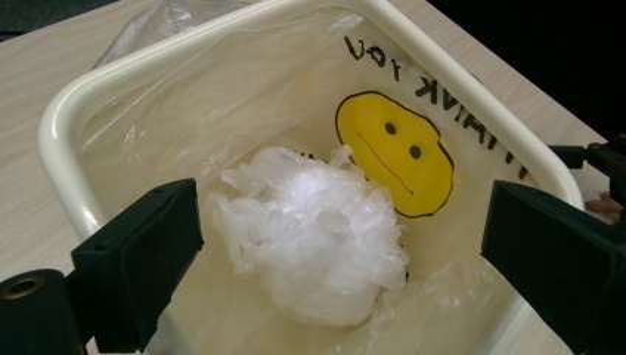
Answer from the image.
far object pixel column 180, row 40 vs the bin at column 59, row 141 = pixel column 180, row 40
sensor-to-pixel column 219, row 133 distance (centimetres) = 18.2
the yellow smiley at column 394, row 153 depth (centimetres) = 19.7
